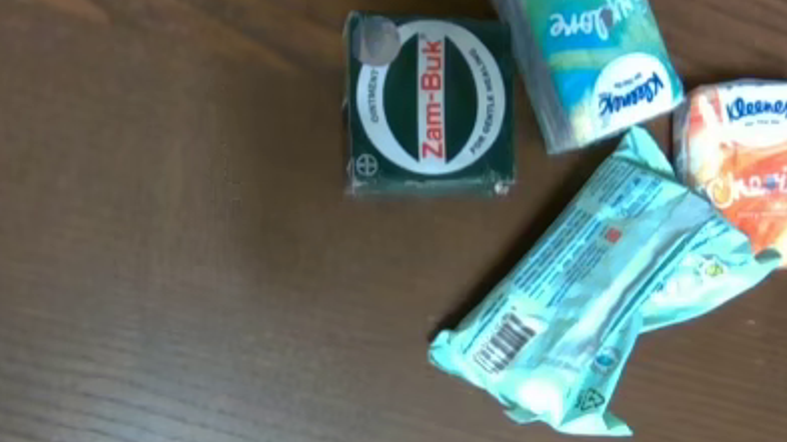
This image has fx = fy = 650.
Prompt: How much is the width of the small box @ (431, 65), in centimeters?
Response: 6.2 centimeters

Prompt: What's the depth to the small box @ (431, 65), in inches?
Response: 9.4 inches

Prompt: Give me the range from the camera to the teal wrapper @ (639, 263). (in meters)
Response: 0.241 meters

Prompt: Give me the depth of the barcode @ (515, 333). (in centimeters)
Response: 24.4 centimeters

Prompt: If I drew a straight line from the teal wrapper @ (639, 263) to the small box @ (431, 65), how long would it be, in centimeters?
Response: 10.6 centimeters

